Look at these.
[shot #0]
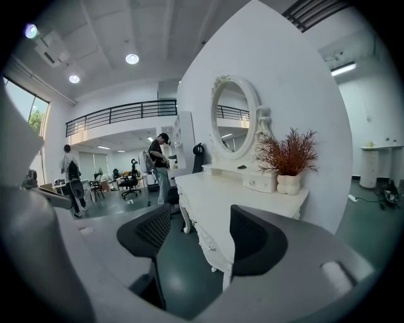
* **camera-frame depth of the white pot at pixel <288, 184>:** 1.0 ft
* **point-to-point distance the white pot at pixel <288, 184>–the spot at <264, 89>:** 1.7 ft
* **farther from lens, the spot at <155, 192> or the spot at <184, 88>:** the spot at <155, 192>
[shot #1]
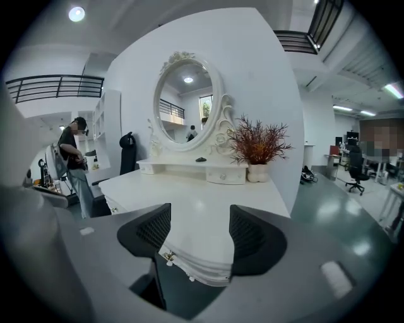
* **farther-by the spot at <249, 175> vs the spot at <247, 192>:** 0.2 ft
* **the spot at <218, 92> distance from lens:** 1.4 ft
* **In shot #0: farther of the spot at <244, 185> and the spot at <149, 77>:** the spot at <149, 77>
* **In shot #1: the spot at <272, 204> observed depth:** 0.8 ft
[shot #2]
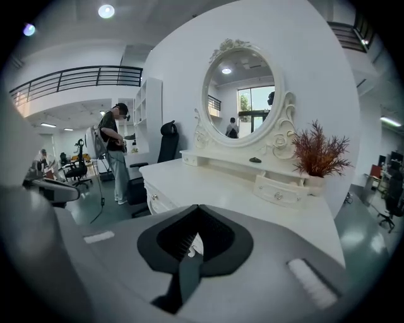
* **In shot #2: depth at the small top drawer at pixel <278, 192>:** 0.8 ft
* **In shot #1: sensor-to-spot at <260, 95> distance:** 1.3 ft
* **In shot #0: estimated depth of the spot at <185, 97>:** 6.8 ft
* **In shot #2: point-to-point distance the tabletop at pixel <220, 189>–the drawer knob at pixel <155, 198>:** 1.1 ft
